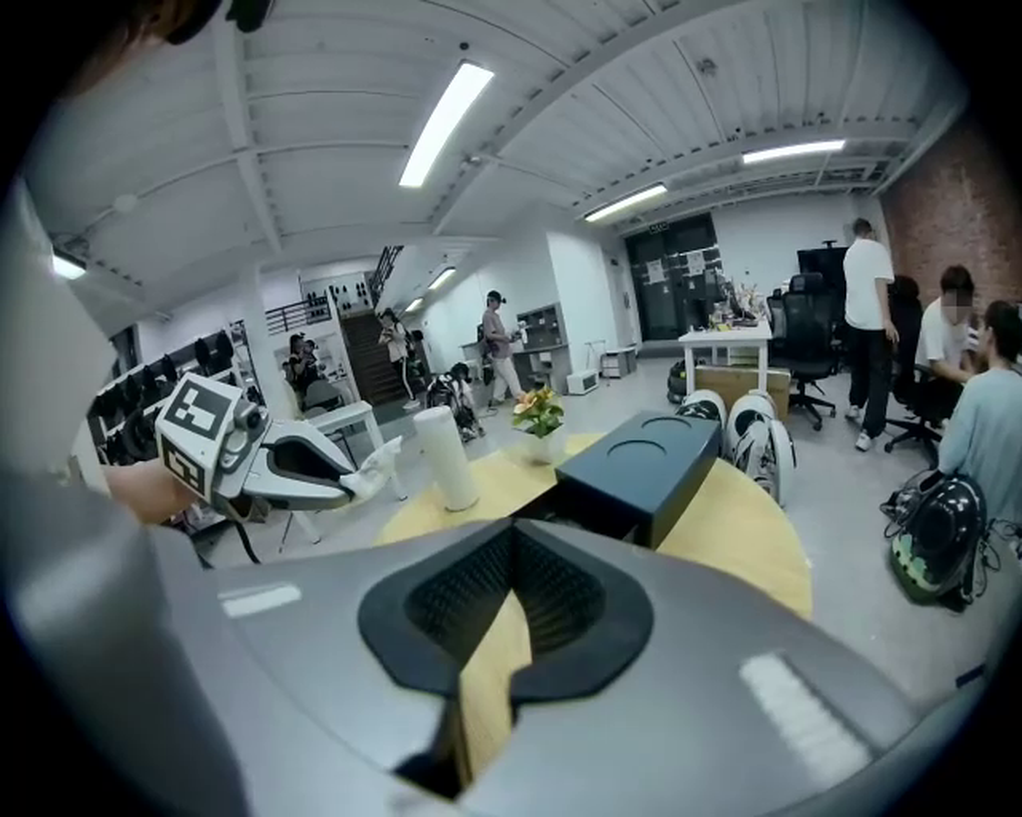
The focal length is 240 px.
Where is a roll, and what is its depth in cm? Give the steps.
Pixel: (443, 455)
Opposite edges: (428, 465), (465, 453)
Span in pixels = √((465 − 428)² + (465 − 453)²) = 39 px
True span ≈ 6.5 cm
Depth = focal length × true span ÷ span in pixels = 240 × 6.5 ÷ 39 = 40.0 cm
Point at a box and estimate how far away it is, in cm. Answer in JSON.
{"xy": [639, 465], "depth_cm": 28.8}
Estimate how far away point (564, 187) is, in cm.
267.2
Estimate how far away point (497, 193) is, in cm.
258.7
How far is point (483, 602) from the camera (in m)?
0.078
